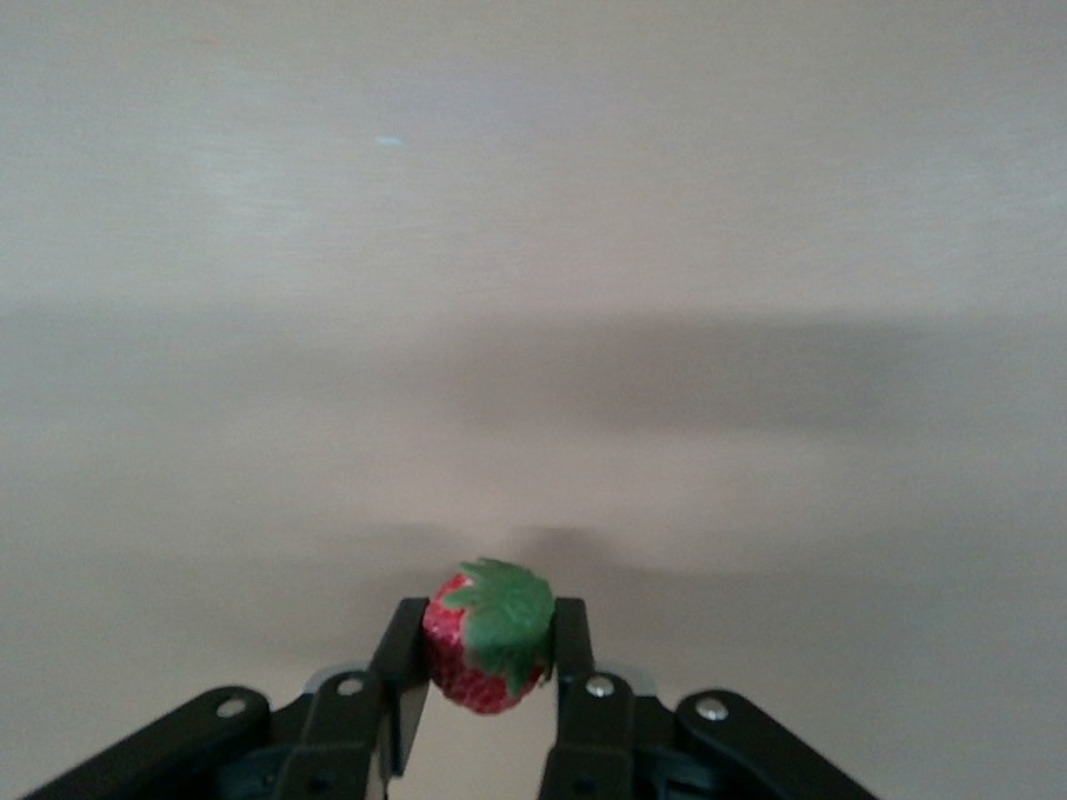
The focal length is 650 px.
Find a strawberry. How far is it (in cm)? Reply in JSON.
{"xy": [487, 624], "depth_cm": 13.5}
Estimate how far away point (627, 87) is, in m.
0.155
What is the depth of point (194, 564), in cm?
18.8
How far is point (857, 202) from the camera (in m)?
0.158
